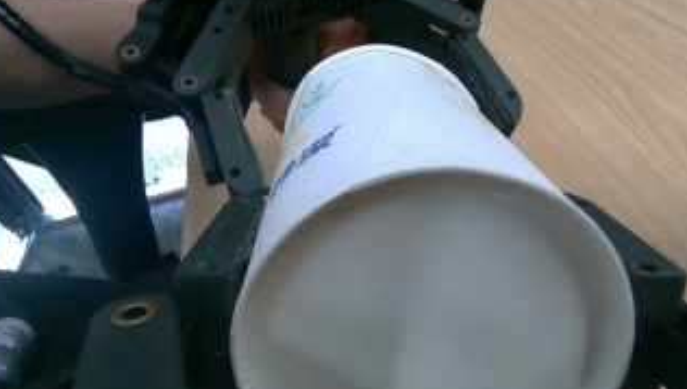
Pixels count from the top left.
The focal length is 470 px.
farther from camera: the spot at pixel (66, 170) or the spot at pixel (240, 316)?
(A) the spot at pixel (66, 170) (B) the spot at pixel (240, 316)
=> A
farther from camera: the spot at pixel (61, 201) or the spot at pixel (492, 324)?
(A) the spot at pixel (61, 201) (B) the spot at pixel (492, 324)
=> A
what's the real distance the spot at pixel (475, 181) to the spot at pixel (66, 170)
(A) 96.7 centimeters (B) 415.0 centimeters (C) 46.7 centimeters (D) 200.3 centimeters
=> C
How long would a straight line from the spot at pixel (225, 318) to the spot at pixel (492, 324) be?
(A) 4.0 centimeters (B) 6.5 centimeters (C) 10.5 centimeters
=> A
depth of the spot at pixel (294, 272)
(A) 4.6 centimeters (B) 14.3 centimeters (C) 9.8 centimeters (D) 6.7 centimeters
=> D
